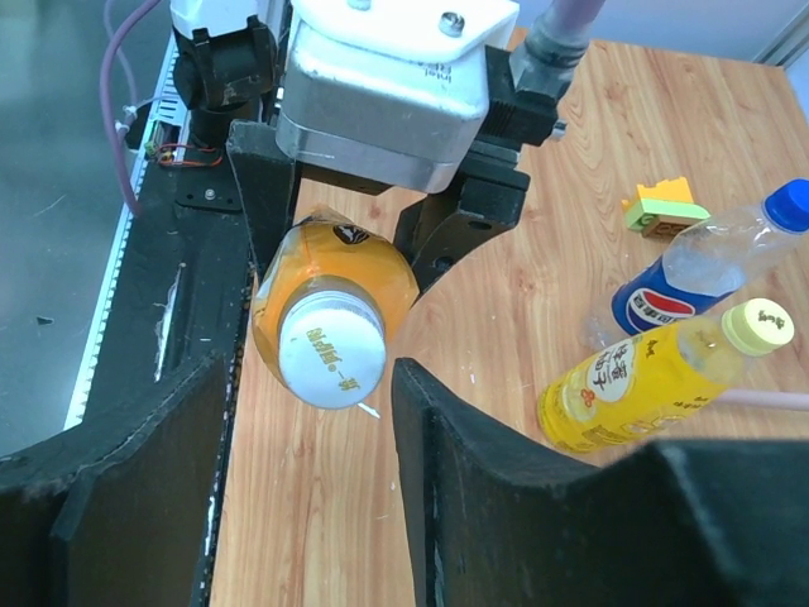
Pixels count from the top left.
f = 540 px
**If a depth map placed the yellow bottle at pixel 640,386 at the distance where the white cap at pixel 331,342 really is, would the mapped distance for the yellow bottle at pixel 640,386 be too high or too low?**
too low

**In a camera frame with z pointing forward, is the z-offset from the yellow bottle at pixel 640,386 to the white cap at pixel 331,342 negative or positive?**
negative

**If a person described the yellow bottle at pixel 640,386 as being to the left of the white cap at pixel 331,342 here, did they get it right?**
no

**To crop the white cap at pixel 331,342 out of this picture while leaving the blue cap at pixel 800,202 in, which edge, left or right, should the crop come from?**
left

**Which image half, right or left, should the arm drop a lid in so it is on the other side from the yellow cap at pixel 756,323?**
left

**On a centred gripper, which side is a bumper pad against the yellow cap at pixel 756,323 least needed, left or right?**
left

